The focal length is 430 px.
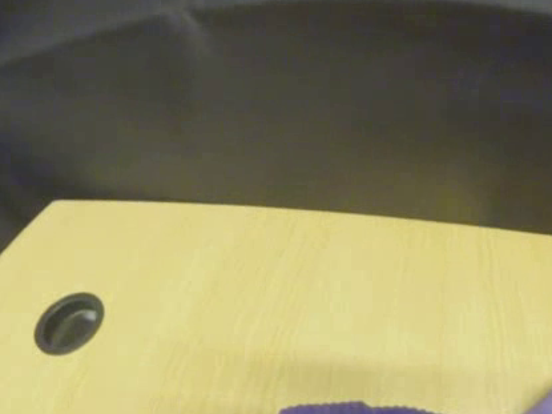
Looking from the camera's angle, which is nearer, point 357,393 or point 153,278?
point 357,393

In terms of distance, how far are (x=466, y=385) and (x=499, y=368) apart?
1.01 inches

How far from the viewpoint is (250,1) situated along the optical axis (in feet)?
0.957

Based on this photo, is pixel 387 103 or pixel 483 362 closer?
pixel 483 362

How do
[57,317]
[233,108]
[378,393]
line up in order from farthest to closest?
1. [233,108]
2. [57,317]
3. [378,393]

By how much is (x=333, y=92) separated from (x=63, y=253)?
0.941 ft

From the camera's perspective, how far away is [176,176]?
1.356 ft

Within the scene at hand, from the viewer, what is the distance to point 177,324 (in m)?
0.270

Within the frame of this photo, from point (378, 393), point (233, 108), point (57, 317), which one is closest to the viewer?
point (378, 393)

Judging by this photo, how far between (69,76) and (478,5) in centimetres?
36.7

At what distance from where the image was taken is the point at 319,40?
29.5 centimetres

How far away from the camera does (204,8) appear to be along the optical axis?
304 mm

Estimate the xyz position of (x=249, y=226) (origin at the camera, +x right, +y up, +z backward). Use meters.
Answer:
(-0.023, -0.019, -0.363)

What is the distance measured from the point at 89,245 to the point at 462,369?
0.335m

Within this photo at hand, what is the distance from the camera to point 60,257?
1.202ft

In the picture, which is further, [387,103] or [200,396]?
[387,103]

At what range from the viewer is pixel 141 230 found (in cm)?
38.2

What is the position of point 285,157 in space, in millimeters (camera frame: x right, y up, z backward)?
(6, 47, -357)

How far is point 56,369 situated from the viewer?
24.7 centimetres

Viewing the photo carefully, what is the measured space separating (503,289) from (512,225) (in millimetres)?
85

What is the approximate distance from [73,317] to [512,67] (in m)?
0.374

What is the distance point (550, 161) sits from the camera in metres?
0.273

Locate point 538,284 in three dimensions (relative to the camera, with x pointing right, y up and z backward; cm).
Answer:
(18.5, -5.8, -25.6)
